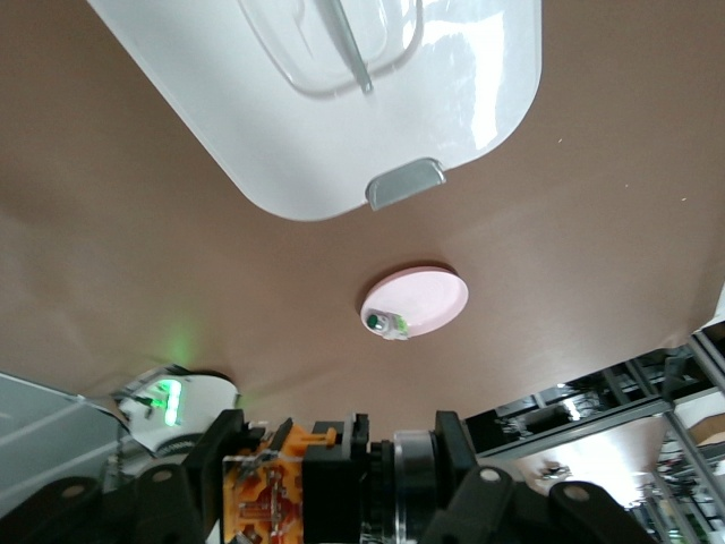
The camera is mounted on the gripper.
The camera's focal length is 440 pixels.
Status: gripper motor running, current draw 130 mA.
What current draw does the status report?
The reported current draw is 130 mA.

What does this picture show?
A gripper's camera looks over a brown surface with a glossy white lid-like object, a small pink dish holding a little clear bottle, and some metal framing off to the side.

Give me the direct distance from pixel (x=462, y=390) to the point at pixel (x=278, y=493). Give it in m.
About 1.054 m apart.

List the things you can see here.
I can see a white lid-like object with a grey clip, a pink dish, a small clear bottle, a white device with a green light, metal framing and a black and orange gripper.

